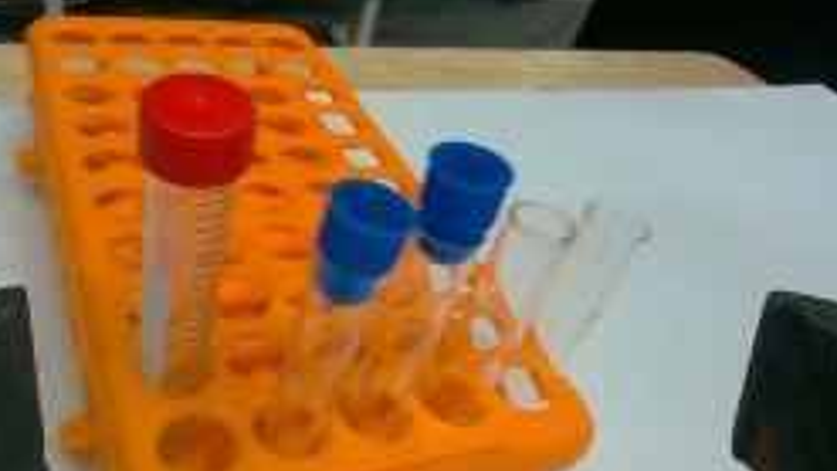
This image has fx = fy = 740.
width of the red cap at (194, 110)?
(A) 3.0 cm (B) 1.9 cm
(B) 1.9 cm
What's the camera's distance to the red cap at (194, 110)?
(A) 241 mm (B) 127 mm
(B) 127 mm
